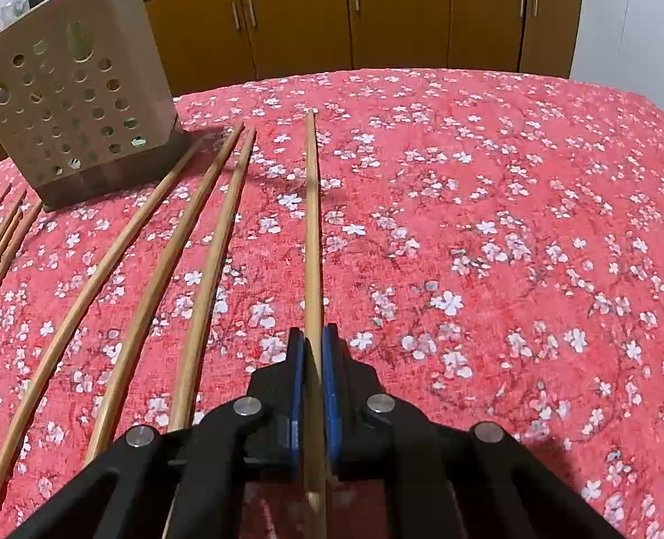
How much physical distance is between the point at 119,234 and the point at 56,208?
0.091m

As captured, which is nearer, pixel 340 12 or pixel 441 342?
pixel 441 342

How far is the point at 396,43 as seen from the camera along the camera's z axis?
3.698ft

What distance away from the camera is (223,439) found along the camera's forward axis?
2.65 inches

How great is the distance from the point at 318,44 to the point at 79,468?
1.357 metres

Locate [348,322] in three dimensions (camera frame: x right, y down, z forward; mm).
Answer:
(6, 21, 136)

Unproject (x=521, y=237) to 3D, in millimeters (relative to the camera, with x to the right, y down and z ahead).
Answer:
(95, -15, 156)

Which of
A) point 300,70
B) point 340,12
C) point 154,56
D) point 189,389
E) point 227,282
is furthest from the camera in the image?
point 300,70

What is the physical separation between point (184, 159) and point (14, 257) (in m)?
0.151

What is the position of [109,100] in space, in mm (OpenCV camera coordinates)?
(-129, -97, 154)

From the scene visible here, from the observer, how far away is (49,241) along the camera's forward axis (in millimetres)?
179

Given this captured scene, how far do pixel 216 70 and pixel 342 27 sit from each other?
0.499m

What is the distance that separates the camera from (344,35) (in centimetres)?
108.2

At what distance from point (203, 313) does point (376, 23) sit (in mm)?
1324

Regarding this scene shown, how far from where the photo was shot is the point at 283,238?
16.6cm

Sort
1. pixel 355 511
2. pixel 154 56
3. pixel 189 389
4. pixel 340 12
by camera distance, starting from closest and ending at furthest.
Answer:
pixel 355 511
pixel 189 389
pixel 154 56
pixel 340 12

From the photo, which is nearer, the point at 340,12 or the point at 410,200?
the point at 410,200

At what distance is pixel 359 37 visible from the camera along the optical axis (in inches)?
43.07

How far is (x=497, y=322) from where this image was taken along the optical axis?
0.130 m

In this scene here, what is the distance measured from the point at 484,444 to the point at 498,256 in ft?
0.344

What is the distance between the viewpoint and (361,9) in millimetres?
1002

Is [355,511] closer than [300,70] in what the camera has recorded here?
Yes

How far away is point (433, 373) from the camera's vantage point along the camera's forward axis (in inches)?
4.72
